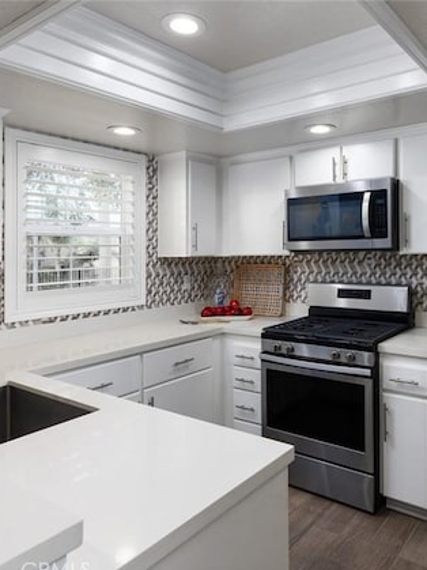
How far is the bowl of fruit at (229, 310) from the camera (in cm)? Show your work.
Opposite edges: (200, 312), (252, 309)
Physical span ~ 38.0 cm
Apparent span = sqrt((252 - 200)**2 + (312 - 309)**2) = 52 px
Focal length ~ 480 px
Distance from the camera = focal length * physical span / apparent span = 480 * 38.0 / 52 = 350.8 cm
